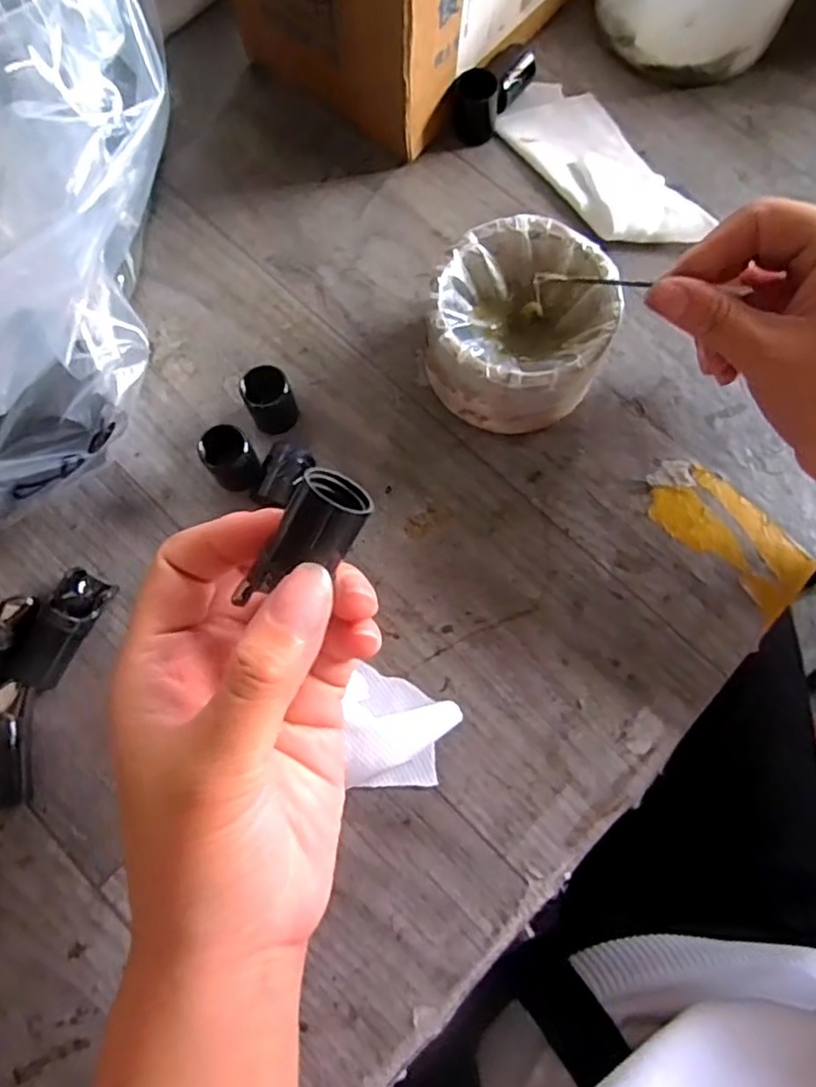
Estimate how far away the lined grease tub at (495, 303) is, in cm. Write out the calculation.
Edges: (524, 215), (524, 433)
Real size ≈ 10.4 cm
Size in pixels = 433 - 215 = 218 px
Focal length ≈ 650 px
Distance from the camera = focal length · real size / size in pixels = 650 · 10.4 / 218 = 31.0 cm
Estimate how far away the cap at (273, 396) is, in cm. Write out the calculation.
Edges: (253, 367), (284, 434)
Real size ≈ 3.5 cm
Size in pixels = √((284 - 253)² + (434 - 367)²) = 74 px
Distance from the camera = focal length · real size / size in pixels = 650 · 3.5 / 74 = 30.7 cm
